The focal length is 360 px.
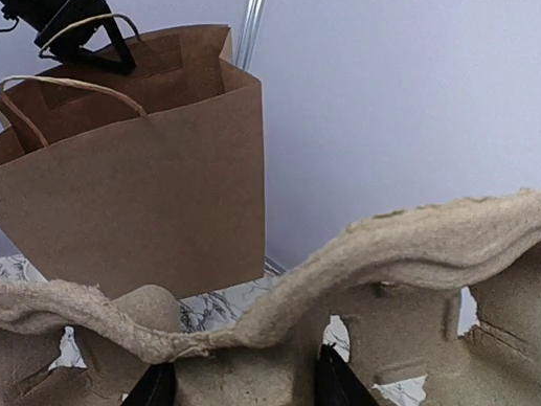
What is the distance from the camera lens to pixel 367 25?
655 millimetres

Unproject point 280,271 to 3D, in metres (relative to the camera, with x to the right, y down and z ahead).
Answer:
(0.025, 0.160, 0.837)

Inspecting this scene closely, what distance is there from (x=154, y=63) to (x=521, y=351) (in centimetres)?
36.9

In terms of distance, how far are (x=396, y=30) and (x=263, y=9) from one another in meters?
0.376

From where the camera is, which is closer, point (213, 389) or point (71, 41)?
point (213, 389)

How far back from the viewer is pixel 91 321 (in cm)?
6.7

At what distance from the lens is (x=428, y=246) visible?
61mm

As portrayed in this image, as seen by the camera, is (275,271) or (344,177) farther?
(275,271)

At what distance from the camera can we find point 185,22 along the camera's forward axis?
72.9 cm

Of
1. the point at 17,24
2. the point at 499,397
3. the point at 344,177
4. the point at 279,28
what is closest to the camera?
the point at 499,397

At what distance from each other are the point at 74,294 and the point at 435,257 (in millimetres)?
73

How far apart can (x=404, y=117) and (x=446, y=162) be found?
4.58 inches

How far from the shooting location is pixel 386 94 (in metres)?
0.654

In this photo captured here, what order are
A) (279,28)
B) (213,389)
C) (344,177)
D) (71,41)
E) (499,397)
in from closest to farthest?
(213,389), (499,397), (71,41), (344,177), (279,28)

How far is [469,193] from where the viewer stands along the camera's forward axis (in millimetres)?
569

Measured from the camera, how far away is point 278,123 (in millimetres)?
841

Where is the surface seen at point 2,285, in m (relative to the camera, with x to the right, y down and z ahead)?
(-0.064, 0.021, 0.069)

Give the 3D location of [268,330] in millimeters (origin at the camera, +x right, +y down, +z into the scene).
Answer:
(0, 24, 64)

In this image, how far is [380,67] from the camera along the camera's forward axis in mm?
653

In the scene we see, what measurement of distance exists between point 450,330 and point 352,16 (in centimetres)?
72.9

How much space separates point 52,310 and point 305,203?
2.480 ft

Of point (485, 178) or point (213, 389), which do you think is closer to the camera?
point (213, 389)

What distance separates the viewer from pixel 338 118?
0.734m
